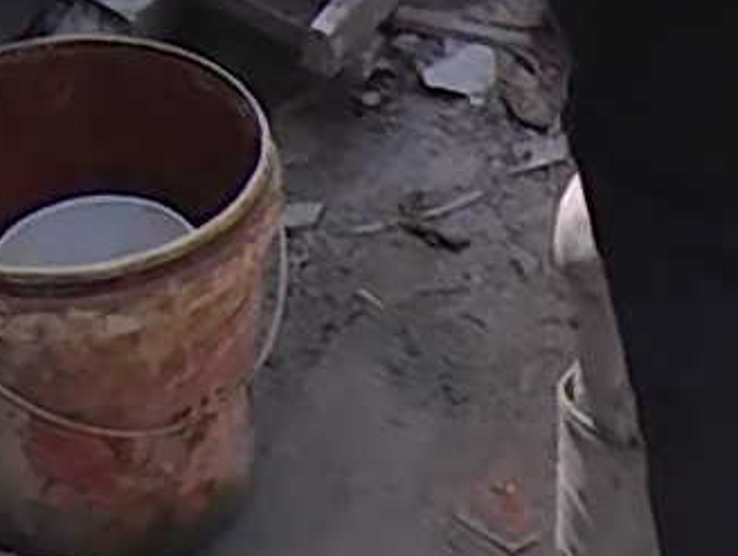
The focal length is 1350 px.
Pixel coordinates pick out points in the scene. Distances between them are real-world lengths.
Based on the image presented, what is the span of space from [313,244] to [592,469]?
67.1 cm

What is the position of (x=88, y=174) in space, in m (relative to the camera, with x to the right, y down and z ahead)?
(-0.244, -0.090, 1.164)

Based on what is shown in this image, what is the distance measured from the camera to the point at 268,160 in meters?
1.01

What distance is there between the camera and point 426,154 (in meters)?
1.62

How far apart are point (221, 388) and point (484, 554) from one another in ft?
0.93

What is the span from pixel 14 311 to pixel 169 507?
0.27 metres

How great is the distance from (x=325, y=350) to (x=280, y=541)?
24.5 cm

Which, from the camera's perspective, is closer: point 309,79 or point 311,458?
point 311,458

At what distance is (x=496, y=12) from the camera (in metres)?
1.84

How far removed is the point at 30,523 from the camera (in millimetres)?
1082

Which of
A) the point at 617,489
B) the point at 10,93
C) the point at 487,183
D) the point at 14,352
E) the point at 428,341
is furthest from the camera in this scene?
the point at 487,183

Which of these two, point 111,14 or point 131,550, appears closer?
point 131,550

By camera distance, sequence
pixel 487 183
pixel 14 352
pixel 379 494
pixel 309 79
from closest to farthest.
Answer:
pixel 14 352 < pixel 379 494 < pixel 487 183 < pixel 309 79

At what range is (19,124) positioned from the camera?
1.10 m

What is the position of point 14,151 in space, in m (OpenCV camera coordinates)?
(-0.293, -0.105, 1.103)

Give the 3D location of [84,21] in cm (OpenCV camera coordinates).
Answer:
(-34.0, -30.7, 160.1)

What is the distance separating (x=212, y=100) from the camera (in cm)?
119.6

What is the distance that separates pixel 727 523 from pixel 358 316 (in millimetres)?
994

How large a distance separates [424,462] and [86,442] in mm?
359

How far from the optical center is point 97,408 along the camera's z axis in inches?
38.45

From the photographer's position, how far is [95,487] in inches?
41.29

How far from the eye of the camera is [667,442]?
1.360 ft

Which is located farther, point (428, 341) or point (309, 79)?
point (309, 79)
